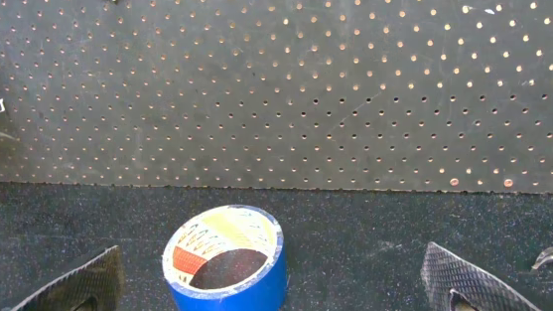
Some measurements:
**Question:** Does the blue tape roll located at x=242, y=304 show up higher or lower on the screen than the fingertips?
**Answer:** Lower.

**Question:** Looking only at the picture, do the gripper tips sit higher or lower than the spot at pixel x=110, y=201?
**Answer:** Lower.

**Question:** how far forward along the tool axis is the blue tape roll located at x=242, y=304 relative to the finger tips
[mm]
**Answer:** 66mm.

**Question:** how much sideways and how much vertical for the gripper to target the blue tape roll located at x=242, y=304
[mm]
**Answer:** 22mm to the left, 117mm down.

